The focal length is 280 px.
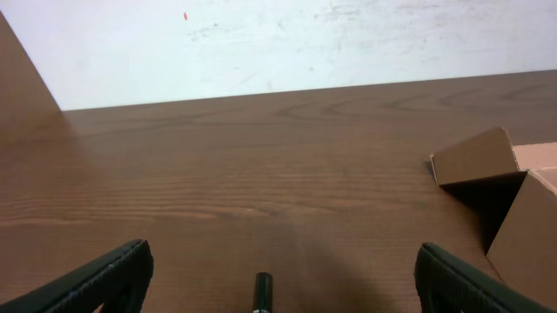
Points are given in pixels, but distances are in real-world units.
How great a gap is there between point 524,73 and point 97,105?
906 mm

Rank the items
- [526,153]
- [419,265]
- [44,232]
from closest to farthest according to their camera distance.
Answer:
[419,265] < [526,153] < [44,232]

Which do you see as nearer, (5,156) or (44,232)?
(44,232)

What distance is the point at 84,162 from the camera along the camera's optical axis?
458 mm

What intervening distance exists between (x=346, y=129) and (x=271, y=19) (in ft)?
0.805

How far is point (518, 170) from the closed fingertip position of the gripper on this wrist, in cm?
20.7

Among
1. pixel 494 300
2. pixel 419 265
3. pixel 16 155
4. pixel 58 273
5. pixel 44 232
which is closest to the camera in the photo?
pixel 494 300

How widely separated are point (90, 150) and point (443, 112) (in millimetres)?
607

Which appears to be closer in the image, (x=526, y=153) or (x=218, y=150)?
(x=526, y=153)

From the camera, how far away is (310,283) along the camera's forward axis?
0.825 feet

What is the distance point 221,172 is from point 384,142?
9.45 inches

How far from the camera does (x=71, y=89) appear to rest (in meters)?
0.616

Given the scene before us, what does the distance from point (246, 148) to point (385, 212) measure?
22.6 cm

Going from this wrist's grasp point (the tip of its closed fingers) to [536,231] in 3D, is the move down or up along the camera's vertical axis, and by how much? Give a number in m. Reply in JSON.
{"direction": "down", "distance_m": 0.019}

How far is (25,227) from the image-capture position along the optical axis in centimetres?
34.7

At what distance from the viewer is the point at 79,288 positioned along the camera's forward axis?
6.4 centimetres

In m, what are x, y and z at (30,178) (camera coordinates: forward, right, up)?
(0.436, -0.390, -0.034)

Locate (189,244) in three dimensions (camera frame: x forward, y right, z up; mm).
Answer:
(300, -98, -93)

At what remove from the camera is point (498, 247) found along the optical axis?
0.779 feet

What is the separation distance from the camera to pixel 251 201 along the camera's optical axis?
34.5cm

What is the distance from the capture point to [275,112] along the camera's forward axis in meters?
0.531

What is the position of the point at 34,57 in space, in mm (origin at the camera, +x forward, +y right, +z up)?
(577, -509, 205)

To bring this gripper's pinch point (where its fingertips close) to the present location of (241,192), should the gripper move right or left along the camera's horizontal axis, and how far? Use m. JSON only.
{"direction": "left", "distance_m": 0.049}

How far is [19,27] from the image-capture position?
54.3 centimetres

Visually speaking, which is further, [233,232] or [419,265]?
[233,232]

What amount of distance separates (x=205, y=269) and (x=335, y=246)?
129mm

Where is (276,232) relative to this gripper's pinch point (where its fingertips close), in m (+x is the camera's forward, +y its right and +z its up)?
(0.207, -0.004, -0.047)
